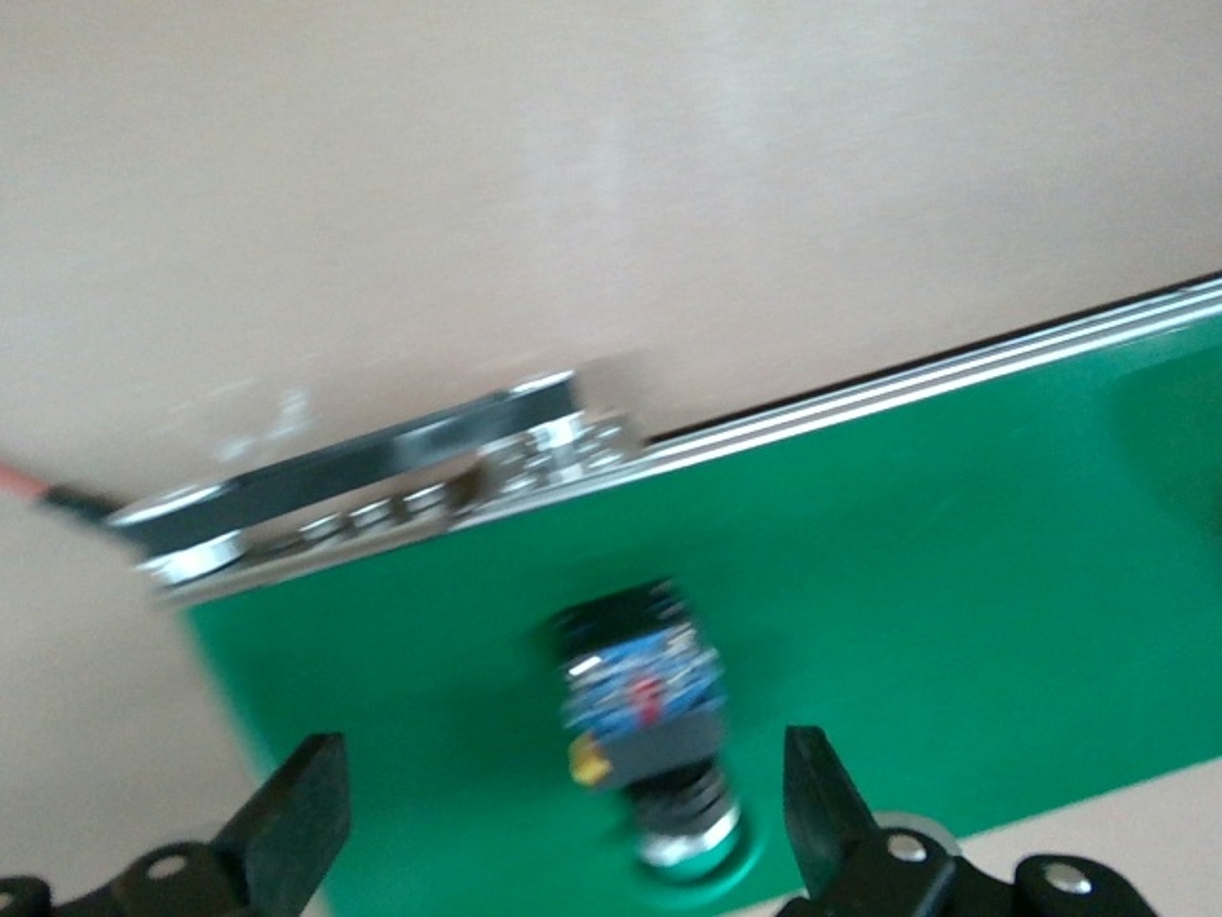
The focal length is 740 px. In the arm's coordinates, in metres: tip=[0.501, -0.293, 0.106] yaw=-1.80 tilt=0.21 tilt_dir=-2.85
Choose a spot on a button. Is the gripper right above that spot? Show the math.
Button: pixel (644, 711)
Spot straight below the gripper: (564, 671)
Gap right in the image ~ 0.021 m
Gap up in the image ~ -0.012 m
Image right, in the arm's axes = (cos(yaw), sin(yaw)) = (cos(-1.80), sin(-1.80)) = (-0.227, -0.974)
Image up, in the arm's axes = (-sin(yaw), cos(yaw)) = (0.974, -0.227)
Move = gap right * image right + gap up * image up = 0.021 * (-0.227, -0.974) + (-0.012) * (0.974, -0.227) = (-0.016, -0.018) m
New position = tip + move = (0.501, -0.293) + (-0.016, -0.018) = (0.485, -0.311) m
Distance to move = sqrt((-0.016)**2 + (-0.018)**2) = 0.024 m
Lined up (within 0.02 m)? 0.024 >= 0.02, so no
